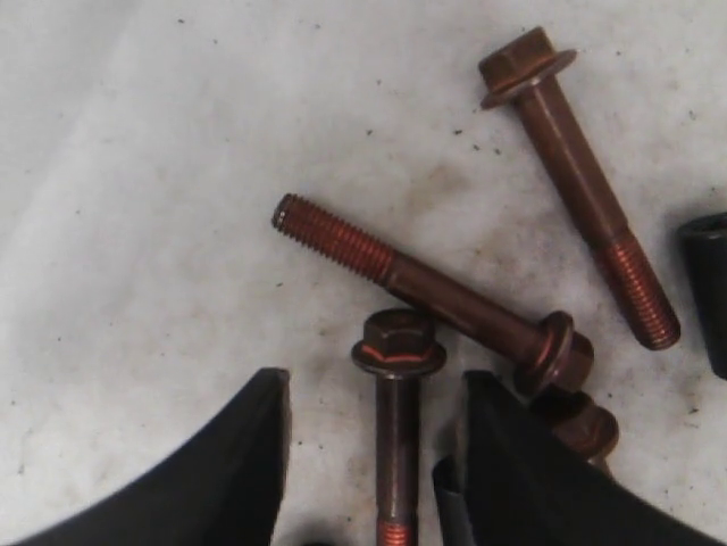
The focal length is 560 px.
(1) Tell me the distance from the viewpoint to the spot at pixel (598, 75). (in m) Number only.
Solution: 0.122
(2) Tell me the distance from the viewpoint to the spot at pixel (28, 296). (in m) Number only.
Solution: 0.127
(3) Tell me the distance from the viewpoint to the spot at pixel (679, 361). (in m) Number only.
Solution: 0.131
